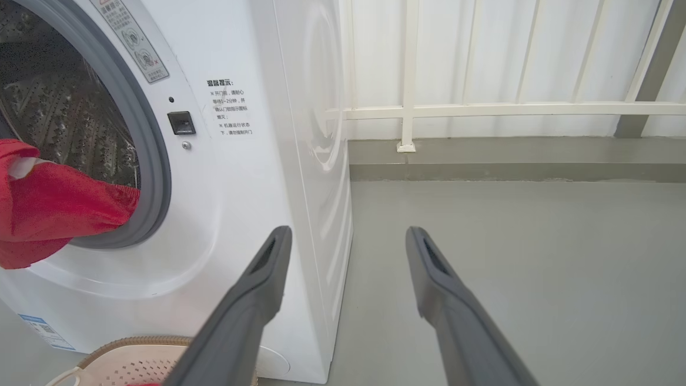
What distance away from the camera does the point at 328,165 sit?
1.637ft

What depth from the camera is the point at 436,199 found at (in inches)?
40.48

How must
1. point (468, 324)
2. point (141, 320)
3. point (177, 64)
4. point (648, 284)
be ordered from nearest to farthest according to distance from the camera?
point (468, 324) < point (177, 64) < point (141, 320) < point (648, 284)

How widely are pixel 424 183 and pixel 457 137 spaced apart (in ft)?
1.146

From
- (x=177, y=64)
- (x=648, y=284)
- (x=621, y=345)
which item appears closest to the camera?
(x=177, y=64)

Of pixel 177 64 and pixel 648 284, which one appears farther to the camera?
pixel 648 284

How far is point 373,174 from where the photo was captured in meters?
1.178

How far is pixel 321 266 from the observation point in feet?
1.434

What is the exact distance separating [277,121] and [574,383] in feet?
2.118

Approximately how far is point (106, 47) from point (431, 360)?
2.135 ft

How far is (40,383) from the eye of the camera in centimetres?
52.2

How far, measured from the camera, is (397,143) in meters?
1.319

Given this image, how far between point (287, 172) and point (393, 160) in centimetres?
92.5

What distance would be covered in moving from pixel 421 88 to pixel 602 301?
92.8cm

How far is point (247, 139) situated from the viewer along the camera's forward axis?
26.4 centimetres

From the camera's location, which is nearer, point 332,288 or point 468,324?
point 468,324

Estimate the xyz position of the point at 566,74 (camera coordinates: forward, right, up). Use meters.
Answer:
(1.083, 0.825, 0.439)

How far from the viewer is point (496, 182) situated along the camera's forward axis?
110.7cm

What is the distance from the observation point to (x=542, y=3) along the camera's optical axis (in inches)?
37.31

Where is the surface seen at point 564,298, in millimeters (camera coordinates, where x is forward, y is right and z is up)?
(630, 497, -236)

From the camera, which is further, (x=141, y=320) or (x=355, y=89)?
(x=355, y=89)

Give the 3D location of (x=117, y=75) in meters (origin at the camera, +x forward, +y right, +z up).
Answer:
(0.268, -0.212, 0.111)

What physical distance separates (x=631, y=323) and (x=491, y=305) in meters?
0.274
